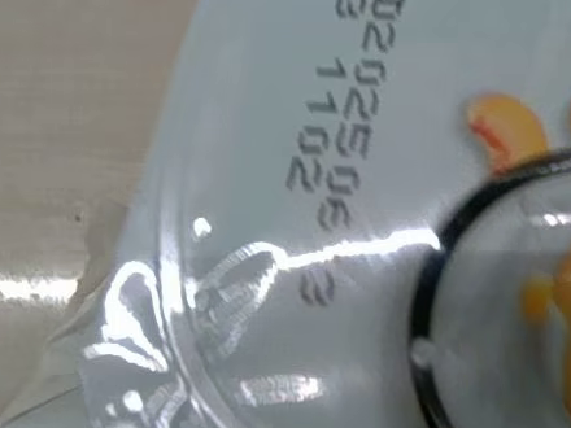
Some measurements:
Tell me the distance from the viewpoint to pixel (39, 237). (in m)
It's roughly 0.138m from the lens.
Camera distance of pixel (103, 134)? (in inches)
5.5in.
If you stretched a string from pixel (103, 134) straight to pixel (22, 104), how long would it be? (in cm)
Around 1.4cm.
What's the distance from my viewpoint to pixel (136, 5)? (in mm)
It's roughly 143mm from the lens.
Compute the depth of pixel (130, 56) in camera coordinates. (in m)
0.142m from the camera.
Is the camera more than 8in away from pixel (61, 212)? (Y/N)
N.
